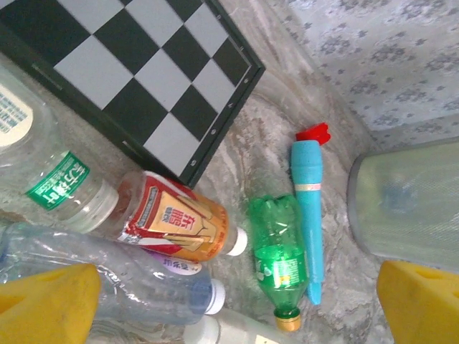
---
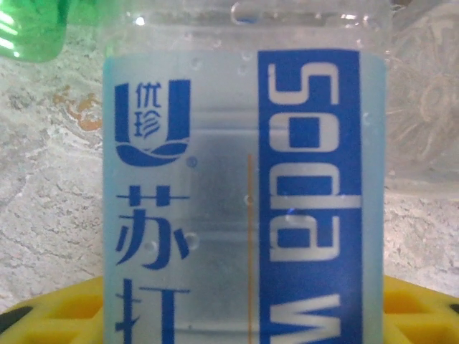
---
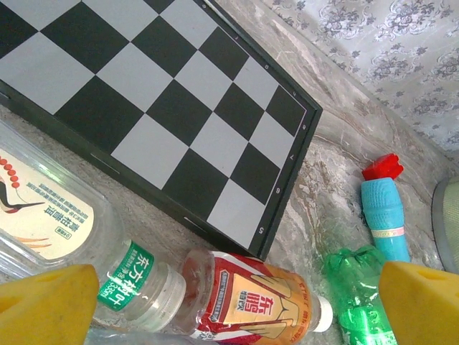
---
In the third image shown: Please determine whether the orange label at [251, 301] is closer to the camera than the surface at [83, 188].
No
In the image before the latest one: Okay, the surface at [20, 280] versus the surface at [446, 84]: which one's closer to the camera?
Closer: the surface at [20, 280]
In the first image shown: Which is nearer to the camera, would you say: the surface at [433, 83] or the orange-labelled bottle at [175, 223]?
The orange-labelled bottle at [175, 223] is the nearer one.
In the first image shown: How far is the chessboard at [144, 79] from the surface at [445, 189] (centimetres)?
Around 43.8 centimetres.
